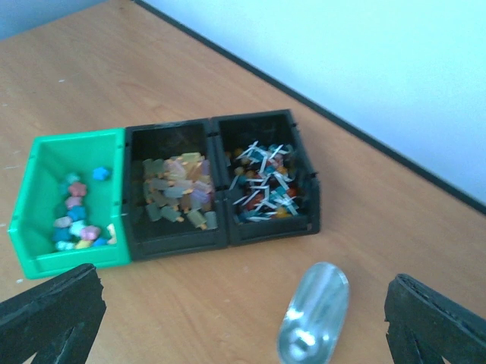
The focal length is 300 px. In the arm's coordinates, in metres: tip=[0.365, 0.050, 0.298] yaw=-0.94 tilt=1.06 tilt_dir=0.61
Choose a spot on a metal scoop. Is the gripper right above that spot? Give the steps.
Metal scoop: pixel (313, 322)
Where the gripper would land: (237, 359)
Offset right in the picture ≈ 0.078 m
Offset up in the picture ≈ 0.032 m
Picture right, in the arm's axes = (cos(yaw), sin(yaw)) = (cos(-0.94), sin(-0.94)) = (0.590, -0.808)
Picture up, in the arm's axes = (-sin(yaw), cos(yaw)) = (0.808, 0.590)
Move = offset right × picture right + offset up × picture up = 0.078 × (0.590, -0.808) + 0.032 × (0.808, 0.590) = (0.072, -0.044) m
Goal = tip + move = (0.365, 0.050) + (0.072, -0.044) = (0.437, 0.006) m
Distance to move = √(0.072² + (-0.044)²) = 0.084 m
Lined up (within 0.02 m)? 0.084 ≥ 0.02, so no
